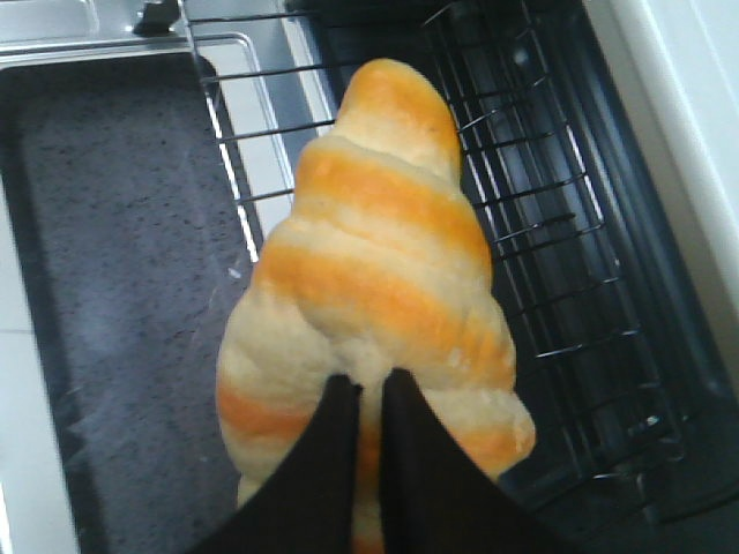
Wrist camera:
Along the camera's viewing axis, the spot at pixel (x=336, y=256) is 12.0 cm out.
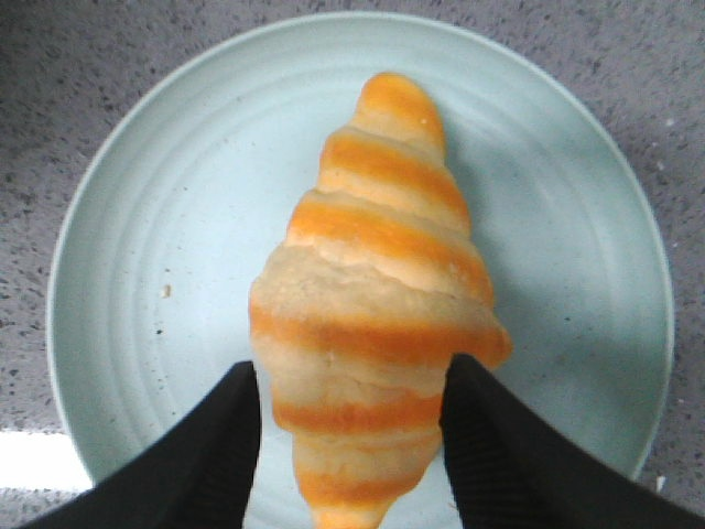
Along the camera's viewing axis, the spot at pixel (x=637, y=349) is 18.7 cm out.
